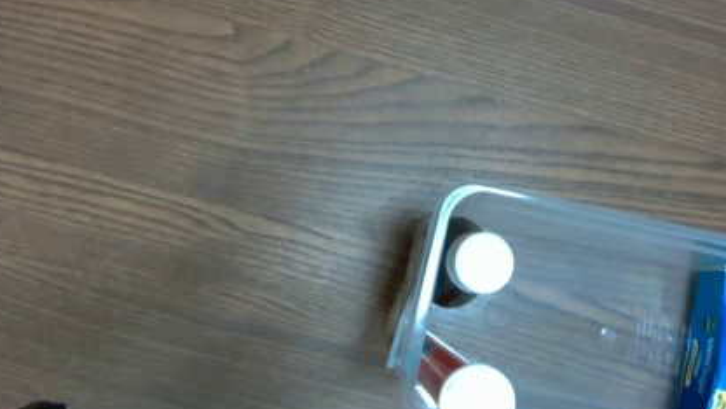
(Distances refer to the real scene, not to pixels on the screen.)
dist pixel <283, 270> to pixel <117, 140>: 139mm
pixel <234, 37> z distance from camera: 388mm
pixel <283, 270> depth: 377mm
